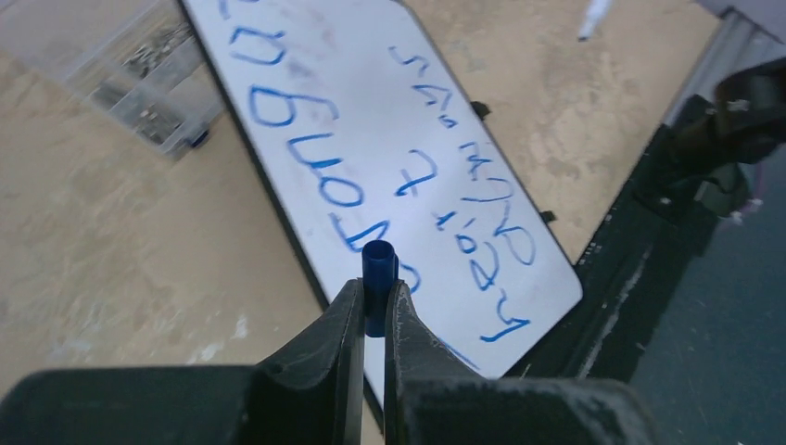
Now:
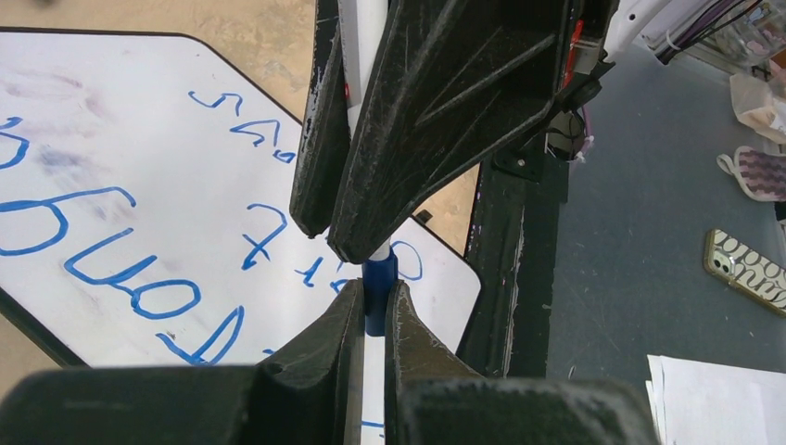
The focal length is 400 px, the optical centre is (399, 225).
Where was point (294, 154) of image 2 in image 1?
[455, 122]
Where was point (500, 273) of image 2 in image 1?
[604, 296]
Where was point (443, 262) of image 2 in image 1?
[554, 262]
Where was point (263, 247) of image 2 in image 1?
[414, 185]
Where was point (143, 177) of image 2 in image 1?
[346, 100]
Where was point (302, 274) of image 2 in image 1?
[436, 218]
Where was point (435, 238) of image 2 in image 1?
[552, 239]
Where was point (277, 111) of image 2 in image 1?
[452, 84]
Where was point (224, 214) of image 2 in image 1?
[393, 149]
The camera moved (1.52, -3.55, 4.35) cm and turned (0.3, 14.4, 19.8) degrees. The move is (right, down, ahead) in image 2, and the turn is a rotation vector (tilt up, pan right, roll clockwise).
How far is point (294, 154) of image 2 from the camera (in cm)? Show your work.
In image 1: (455, 122)
Lens distortion: small
With the camera's turn undone = (455, 122) rotated by (-0.3, -14.4, -19.8) degrees = (318, 128)
Shift in y = 128 − 154 = -26 px
Pixels from centre = 128 − 225 = -97 px
Depth = (focal length × move down − pixels from centre × move ahead) ÷ shift = (400 × (-3.55) − (-97) × 4.35) ÷ (-26) = (-1420 − (-421.95)) ÷ (-26) = -998.05 ÷ (-26) = 38.4 cm
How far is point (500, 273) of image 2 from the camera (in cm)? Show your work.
In image 1: (604, 296)
Lens distortion: small
With the camera's turn undone = (604, 296) rotated by (-0.3, -14.4, -19.8) degrees = (502, 241)
Shift in y = 241 − 273 = -32 px
Pixels from centre = 241 − 225 = 16 px
Depth = (focal length × move down − pixels from centre × move ahead) ÷ shift = (400 × (-3.55) − 16 × 4.35) ÷ (-32) = (-1420 − 69.6) ÷ (-32) = -1489.6 ÷ (-32) = 46.5 cm
